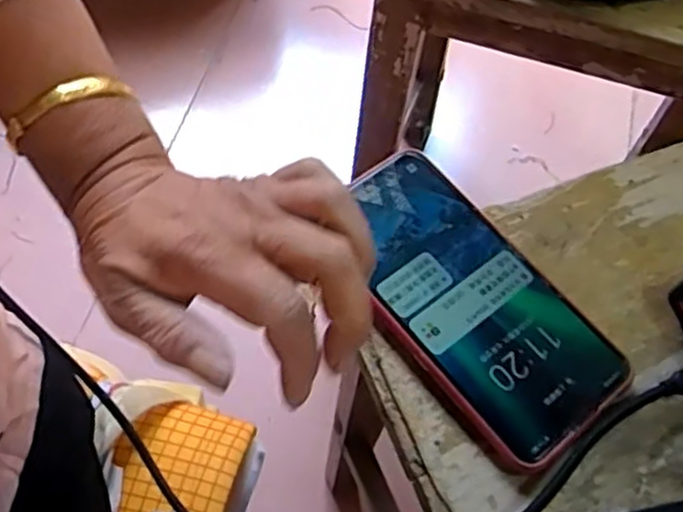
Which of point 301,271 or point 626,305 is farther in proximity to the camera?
point 626,305

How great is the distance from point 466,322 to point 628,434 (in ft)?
0.296

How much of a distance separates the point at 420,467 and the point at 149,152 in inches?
7.15

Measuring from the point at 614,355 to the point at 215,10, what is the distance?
3.087 ft

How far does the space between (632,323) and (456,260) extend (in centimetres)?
9.4

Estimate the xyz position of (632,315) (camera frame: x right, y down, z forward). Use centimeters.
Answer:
(14.7, 3.0, 35.3)

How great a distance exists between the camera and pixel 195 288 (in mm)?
257

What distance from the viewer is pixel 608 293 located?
1.171ft

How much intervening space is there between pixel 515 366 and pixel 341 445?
0.272 metres

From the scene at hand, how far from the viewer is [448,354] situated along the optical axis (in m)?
0.325

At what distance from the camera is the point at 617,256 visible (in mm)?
369

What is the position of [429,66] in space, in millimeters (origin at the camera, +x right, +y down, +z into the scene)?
(104, -225, 842)

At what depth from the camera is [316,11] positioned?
1.075m

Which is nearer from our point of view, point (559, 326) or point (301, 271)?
point (301, 271)

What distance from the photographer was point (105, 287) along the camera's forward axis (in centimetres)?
27.2

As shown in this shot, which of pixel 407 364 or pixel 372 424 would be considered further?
pixel 372 424

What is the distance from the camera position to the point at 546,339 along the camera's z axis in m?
0.331

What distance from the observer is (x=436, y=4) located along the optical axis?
1.629 feet

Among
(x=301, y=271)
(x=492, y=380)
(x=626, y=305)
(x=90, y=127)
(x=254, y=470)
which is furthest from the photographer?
(x=254, y=470)

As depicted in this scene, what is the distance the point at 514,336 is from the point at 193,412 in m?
0.270

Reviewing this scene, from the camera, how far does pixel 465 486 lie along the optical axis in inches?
12.16

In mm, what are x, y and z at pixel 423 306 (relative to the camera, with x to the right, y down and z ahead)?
(39, 24, 336)

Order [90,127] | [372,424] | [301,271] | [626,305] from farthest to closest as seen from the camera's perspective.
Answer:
1. [372,424]
2. [626,305]
3. [90,127]
4. [301,271]
